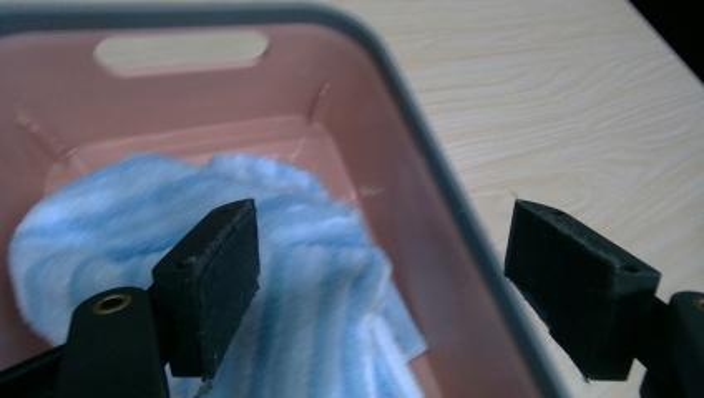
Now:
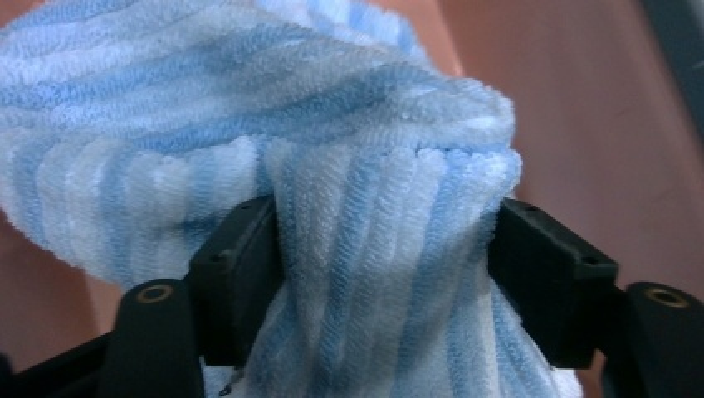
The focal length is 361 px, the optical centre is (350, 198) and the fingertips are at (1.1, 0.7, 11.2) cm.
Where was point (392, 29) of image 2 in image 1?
[304, 180]
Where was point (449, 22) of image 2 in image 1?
[345, 162]
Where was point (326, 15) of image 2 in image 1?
[259, 170]
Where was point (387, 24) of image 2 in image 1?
[301, 177]
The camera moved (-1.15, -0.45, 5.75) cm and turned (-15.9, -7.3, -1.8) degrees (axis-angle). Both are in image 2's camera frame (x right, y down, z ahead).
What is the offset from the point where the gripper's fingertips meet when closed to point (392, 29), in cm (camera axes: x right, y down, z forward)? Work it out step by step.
Same point in image 1: (304, 180)
Lens distortion: small
Corrected for the turn = (304, 180) rotated by (15.9, 7.3, 1.8) degrees = (352, 75)
Shift in y = 75 - 29 = 46 px
Pixels from centre = 75 - 198 = -123 px
Depth = (focal length * move down - pixels from centre * move ahead) / shift = (361 * (-0.45) - (-123) * 5.75) / 46 = (-162.45 - (-707.25)) / 46 = 544.8 / 46 = 11.8 cm
Right of the camera = (x - centre x) * depth / focal length = (392 - 350) * 11.8 / 361 = 1.4 cm
Down from the camera = (y - centre y) * depth / focal length = (29 - 198) * 11.8 / 361 = -5.5 cm
From the fingertips = (right, down, depth) - fingertips = (1.4, -5.5, 11.8) - (1.1, 0.7, 11.2) = (0.3, -6.2, 0.6) cm
Between the fingers? no
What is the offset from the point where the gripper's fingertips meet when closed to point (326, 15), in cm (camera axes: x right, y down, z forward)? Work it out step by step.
Same point in image 1: (259, 170)
Lens distortion: small
Corrected for the turn = (259, 170) rotated by (15.9, 7.3, 1.8) degrees = (305, 64)
Shift in y = 64 - 15 = 49 px
Pixels from centre = 64 - 198 = -134 px
Depth = (focal length * move down - pixels from centre * move ahead) / shift = (361 * (-0.45) - (-134) * 5.75) / 49 = (-162.45 - (-770.5)) / 49 = 608.05 / 49 = 12.4 cm
Right of the camera = (x - centre x) * depth / focal length = (326 - 350) * 12.4 / 361 = -0.8 cm
Down from the camera = (y - centre y) * depth / focal length = (15 - 198) * 12.4 / 361 = -6.3 cm
From the fingertips = (right, down, depth) - fingertips = (-0.8, -6.3, 12.4) - (1.1, 0.7, 11.2) = (-1.9, -7.0, 1.2) cm
Between the fingers? no
